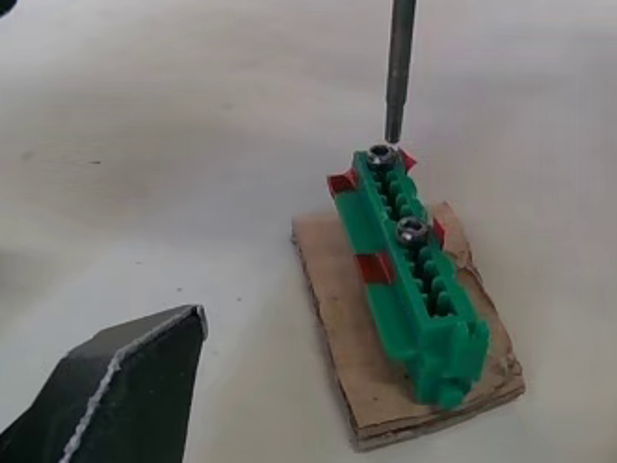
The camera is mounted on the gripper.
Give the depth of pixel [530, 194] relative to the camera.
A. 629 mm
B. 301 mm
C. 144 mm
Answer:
C
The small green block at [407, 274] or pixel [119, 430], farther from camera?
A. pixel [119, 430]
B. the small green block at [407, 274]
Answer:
B
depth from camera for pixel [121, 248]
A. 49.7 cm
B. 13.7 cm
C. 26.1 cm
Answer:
B
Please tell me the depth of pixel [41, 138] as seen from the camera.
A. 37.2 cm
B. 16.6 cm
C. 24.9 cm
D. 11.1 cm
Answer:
B
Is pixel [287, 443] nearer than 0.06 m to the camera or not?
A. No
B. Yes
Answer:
A
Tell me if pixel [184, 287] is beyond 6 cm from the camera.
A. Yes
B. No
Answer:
A
